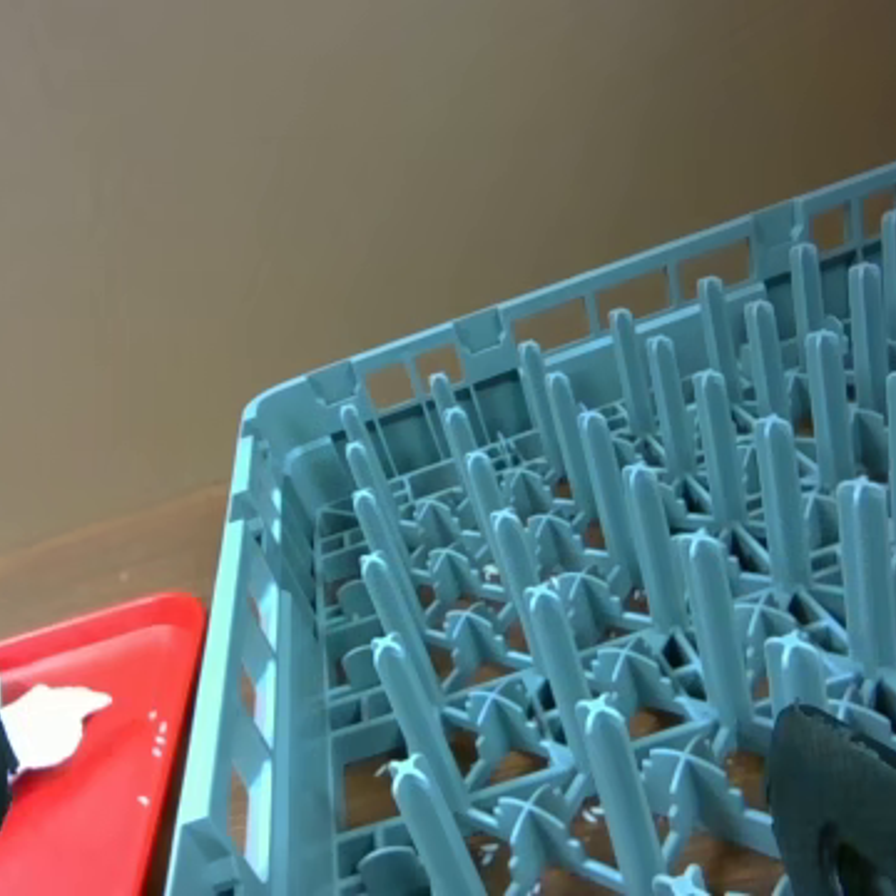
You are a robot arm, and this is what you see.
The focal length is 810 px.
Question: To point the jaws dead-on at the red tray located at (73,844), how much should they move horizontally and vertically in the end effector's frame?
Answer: You'd move 0.14 m left and 0.23 m down.

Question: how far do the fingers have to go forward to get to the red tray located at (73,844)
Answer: 0.17 m from the fingertips.

